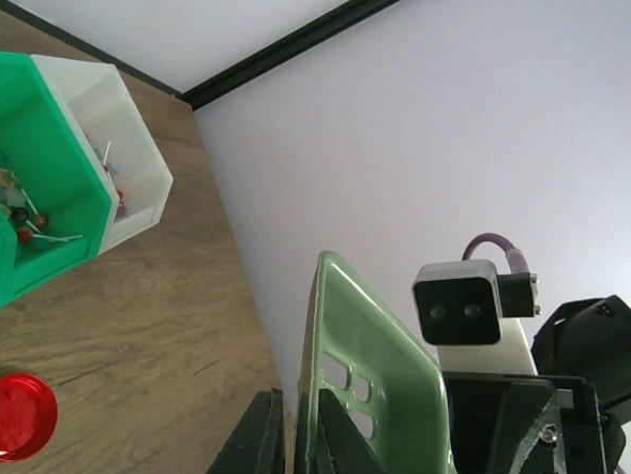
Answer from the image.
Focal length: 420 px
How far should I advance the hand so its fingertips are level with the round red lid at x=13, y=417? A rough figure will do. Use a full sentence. The approach depth from the fingertips to the round red lid at x=13, y=417 is about 17 cm.
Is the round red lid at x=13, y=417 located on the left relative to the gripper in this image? Yes.
